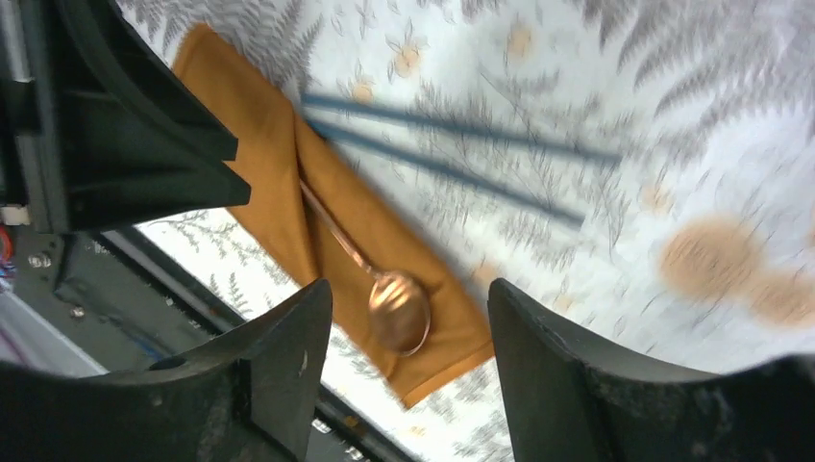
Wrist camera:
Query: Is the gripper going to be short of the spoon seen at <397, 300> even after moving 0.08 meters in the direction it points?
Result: No
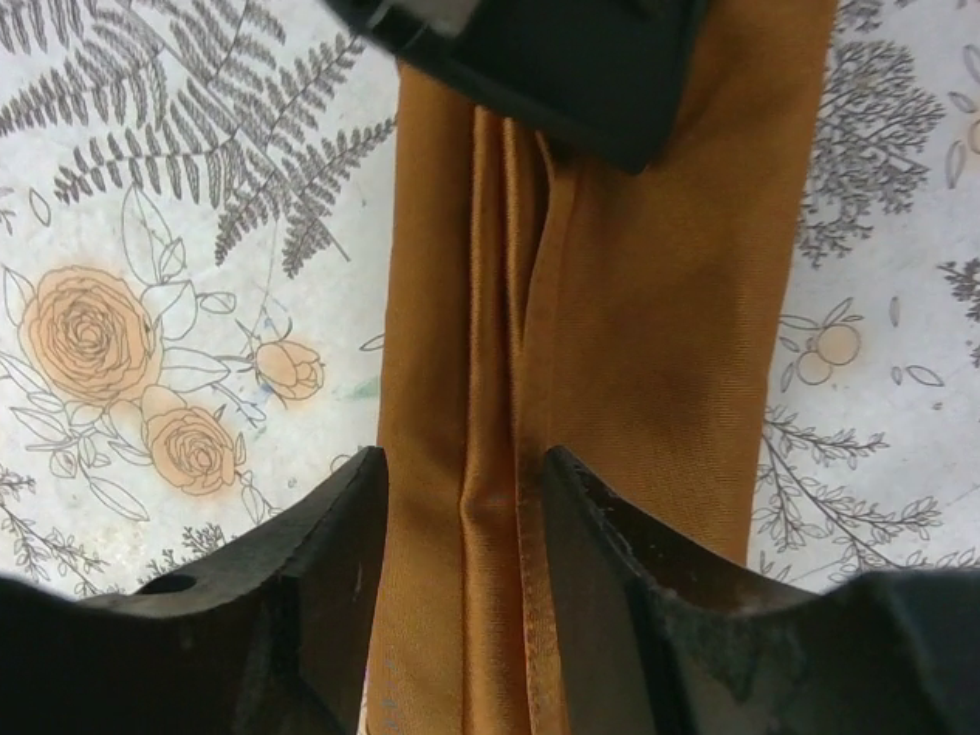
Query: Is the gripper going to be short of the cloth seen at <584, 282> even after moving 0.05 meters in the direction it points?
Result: No
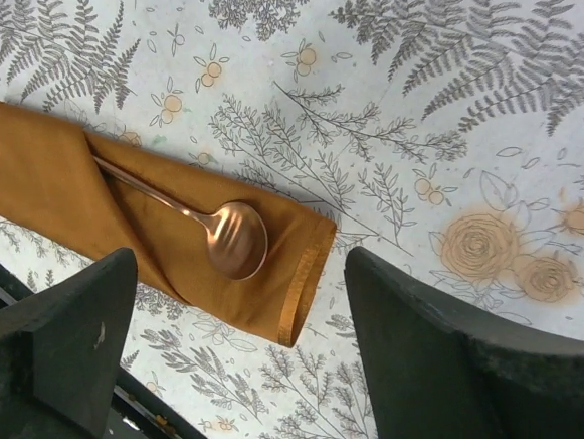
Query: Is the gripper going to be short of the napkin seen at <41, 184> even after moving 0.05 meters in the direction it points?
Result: Yes
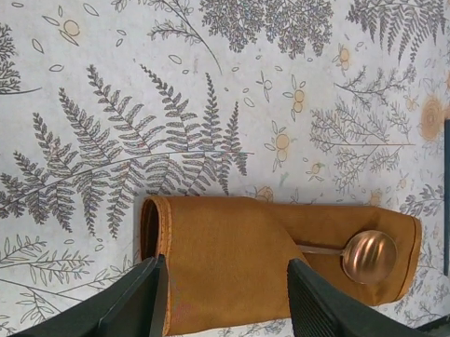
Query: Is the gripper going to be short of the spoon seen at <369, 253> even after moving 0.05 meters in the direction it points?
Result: Yes
